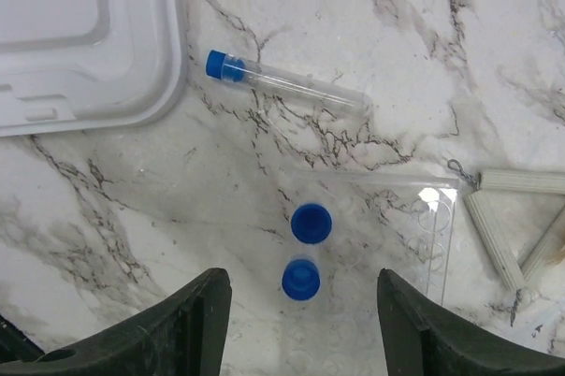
If the gripper slid straight sideways into the white lid at (45, 65), which side of the white lid at (45, 65), as the camera sees it, would not take the hit, right or left? -> left
If the white lid at (45, 65) were mistakenly moved to exactly where the blue cap at (301, 275) is, would it shift to the right or left? -> right
